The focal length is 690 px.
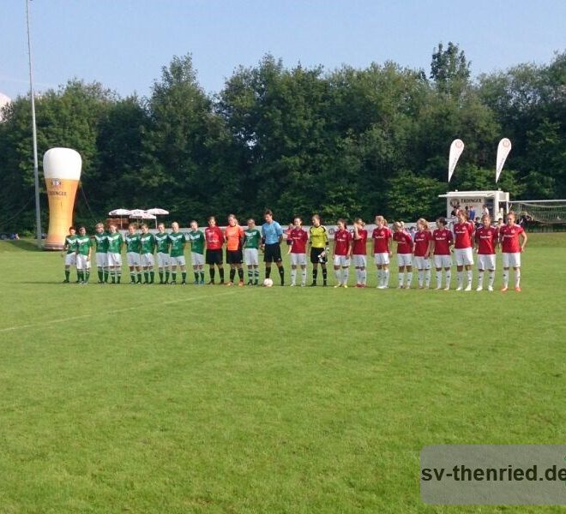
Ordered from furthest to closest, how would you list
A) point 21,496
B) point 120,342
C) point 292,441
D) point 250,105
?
point 250,105 > point 120,342 > point 292,441 > point 21,496

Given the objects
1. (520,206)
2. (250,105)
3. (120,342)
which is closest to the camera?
(120,342)

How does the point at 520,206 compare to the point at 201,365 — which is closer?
the point at 201,365

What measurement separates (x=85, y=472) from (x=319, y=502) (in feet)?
5.96

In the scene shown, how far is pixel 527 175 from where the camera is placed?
50.7 metres

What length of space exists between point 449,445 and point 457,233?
12921 mm

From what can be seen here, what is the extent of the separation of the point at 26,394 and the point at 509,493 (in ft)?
16.5

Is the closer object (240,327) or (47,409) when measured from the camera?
(47,409)

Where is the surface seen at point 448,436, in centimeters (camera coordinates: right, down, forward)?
(137, 149, 572)

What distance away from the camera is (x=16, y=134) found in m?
63.4

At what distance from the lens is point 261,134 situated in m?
60.6

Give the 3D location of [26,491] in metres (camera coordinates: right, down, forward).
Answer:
(-1.82, 1.66, 4.87)

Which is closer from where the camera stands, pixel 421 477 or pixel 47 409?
pixel 421 477

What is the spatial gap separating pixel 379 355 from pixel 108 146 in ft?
198

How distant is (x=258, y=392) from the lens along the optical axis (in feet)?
23.8

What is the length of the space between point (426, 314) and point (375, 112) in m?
47.2

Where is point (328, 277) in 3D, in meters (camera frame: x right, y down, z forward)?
(1.41, 0.66, 21.48)

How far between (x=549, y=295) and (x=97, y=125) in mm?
57277

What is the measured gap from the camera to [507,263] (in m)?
17.3

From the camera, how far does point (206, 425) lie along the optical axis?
6215mm

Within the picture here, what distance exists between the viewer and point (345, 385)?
7449 millimetres

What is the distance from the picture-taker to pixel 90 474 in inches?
203

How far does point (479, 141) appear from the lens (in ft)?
172
